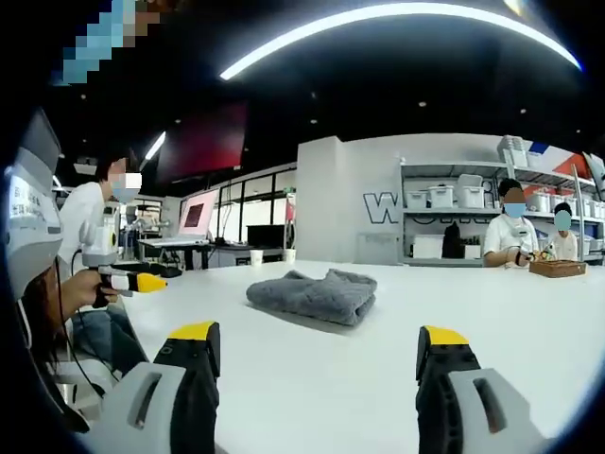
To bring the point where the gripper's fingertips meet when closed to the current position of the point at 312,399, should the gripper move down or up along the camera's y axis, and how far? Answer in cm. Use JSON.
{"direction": "down", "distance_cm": 9.5}

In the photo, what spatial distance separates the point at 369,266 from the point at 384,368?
964 mm

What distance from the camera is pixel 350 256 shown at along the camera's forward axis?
2.915 metres

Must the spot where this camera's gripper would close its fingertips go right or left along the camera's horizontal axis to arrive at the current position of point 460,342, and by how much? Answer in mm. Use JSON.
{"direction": "right", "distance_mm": 63}

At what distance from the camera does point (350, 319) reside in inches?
11.75

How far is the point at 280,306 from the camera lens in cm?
36.5

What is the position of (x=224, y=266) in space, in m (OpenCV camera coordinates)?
(-1.126, 0.377, 2.395)

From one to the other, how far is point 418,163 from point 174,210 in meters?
6.083

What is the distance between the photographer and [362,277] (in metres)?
0.417

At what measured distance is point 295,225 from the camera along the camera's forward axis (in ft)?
10.276

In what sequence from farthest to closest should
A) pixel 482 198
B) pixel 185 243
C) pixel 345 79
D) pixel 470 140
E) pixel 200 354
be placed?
pixel 470 140
pixel 345 79
pixel 482 198
pixel 185 243
pixel 200 354

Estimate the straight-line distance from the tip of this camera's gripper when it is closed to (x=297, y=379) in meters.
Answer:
0.110

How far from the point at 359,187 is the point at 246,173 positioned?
302.9cm

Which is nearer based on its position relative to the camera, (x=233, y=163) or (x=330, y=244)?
(x=233, y=163)

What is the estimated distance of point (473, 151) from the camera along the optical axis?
2.054 m

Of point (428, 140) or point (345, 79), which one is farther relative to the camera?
point (428, 140)

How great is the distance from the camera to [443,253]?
205.7 cm

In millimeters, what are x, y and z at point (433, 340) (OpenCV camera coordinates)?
(61, 52, 78)

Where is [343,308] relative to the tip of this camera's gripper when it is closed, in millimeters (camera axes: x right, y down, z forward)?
(38, 58, 172)

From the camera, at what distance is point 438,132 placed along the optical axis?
7.654ft

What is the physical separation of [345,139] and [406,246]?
1.977 meters

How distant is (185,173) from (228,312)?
0.756m

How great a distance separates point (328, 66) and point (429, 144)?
1828 mm

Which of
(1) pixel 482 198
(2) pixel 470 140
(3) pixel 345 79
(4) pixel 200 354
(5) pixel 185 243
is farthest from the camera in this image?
(2) pixel 470 140

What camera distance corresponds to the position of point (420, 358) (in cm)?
7.9

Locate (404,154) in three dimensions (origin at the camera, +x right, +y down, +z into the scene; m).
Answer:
(1.378, -1.233, 2.601)

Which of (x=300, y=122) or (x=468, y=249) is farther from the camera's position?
(x=300, y=122)
